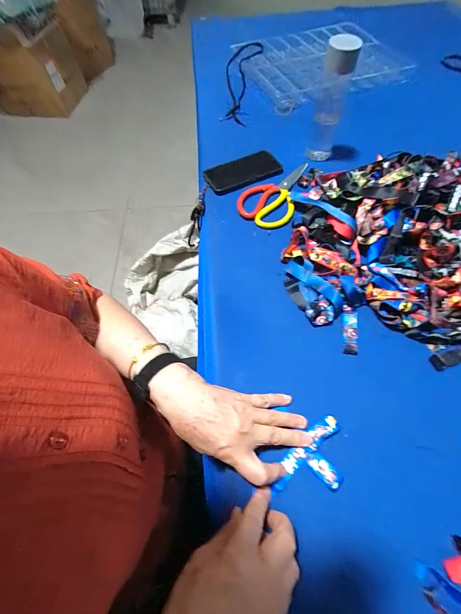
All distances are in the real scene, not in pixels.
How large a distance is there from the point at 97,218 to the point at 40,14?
110.3 centimetres

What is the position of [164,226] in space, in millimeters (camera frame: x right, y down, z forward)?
(-389, -478, 1663)

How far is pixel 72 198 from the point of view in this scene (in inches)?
73.10

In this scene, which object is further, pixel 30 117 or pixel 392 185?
pixel 30 117

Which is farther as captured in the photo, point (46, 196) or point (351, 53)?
point (46, 196)

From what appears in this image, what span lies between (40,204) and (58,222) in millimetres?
154

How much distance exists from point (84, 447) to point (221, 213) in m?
0.460

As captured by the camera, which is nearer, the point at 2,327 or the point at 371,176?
the point at 2,327

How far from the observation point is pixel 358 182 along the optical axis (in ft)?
1.700

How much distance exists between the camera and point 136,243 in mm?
1623

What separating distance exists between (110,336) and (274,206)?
399mm

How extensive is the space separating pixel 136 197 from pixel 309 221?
164.6cm

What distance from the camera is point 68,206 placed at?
1.819 meters

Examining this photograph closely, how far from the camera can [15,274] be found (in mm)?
273

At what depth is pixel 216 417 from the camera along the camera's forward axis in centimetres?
32.1

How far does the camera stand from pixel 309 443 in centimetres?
35.3

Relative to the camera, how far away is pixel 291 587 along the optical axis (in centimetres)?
25.1

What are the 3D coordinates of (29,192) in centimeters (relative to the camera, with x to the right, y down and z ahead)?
(-126.1, -71.8, 176.5)

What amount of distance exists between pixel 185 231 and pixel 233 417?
30.49 inches

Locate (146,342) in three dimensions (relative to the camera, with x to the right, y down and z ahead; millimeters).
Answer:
(-113, 47, 376)

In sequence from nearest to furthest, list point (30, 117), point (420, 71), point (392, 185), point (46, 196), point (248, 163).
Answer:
point (392, 185) → point (248, 163) → point (420, 71) → point (46, 196) → point (30, 117)

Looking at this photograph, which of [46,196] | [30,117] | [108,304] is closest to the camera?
[108,304]

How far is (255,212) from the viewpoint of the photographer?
547 millimetres
